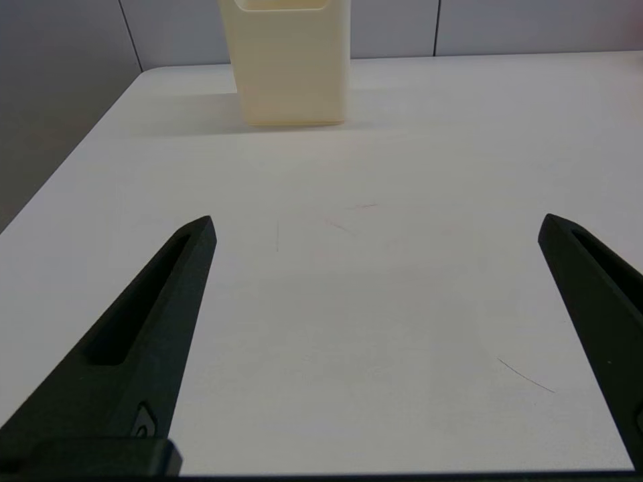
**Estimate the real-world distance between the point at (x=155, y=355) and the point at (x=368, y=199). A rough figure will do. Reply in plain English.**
About 27 centimeters apart.

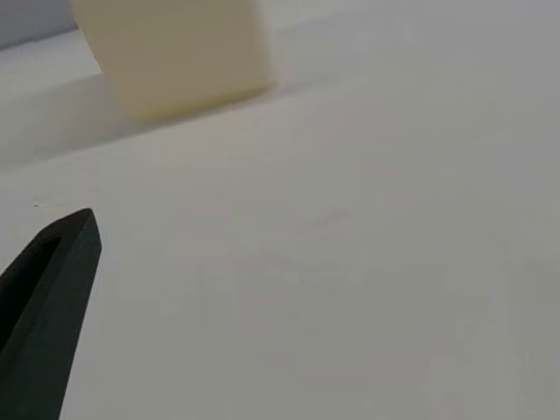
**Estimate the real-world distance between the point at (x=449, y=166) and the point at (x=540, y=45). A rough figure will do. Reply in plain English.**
About 13 centimeters apart.

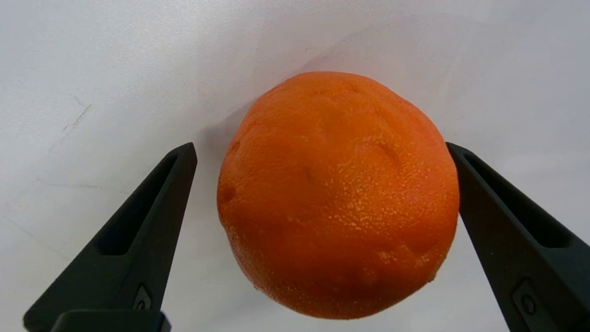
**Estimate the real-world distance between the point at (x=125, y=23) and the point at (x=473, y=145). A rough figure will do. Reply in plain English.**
About 15 centimeters apart.

